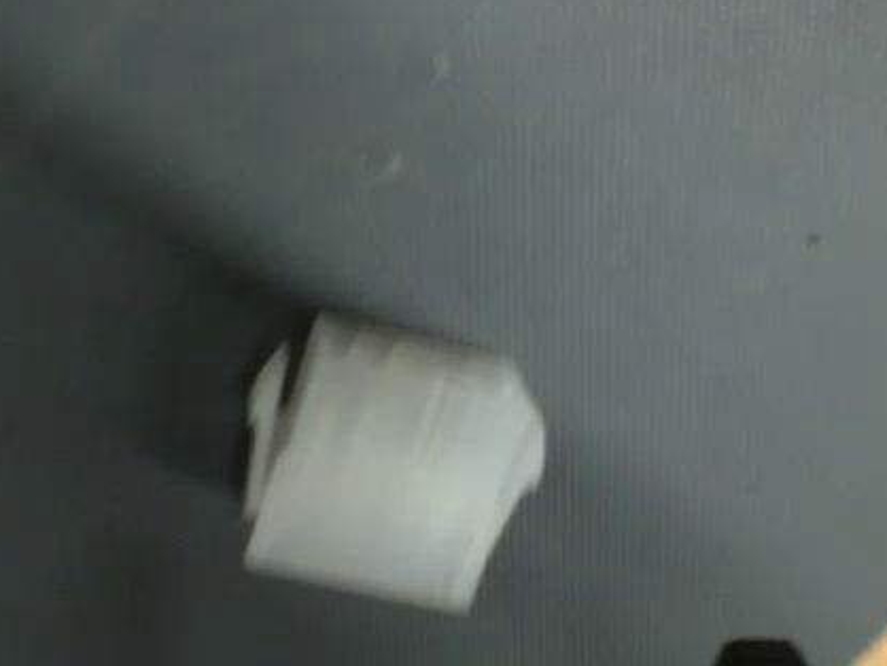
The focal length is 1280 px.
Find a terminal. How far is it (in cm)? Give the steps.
Position in the image: (383, 457)
Opposite edges: (247, 433), (527, 493)
Size in the image = √((527 - 247)² + (493 - 433)²) = 286 px
Real size ≈ 3.1 cm
Depth = focal length · real size / size in the image = 1280 · 3.1 / 286 = 13.9 cm
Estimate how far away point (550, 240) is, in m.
0.140
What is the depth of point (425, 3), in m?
0.130
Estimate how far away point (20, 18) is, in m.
0.127
